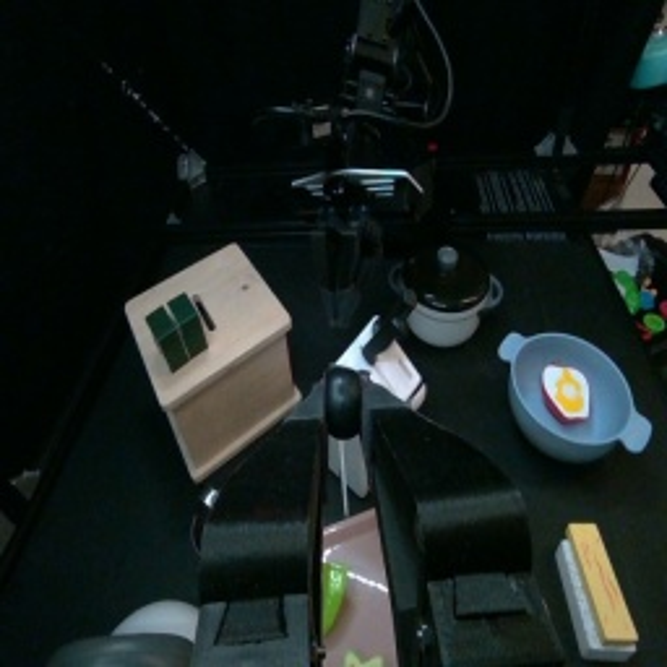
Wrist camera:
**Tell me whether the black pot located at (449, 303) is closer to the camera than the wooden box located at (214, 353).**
No

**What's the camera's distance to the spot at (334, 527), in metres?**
It's 0.400 metres away.

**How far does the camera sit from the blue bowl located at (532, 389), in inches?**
Maybe 18.5 inches.

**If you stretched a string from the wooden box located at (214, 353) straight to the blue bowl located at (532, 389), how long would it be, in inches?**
14.2 inches or so.

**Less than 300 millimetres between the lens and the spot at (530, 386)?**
No

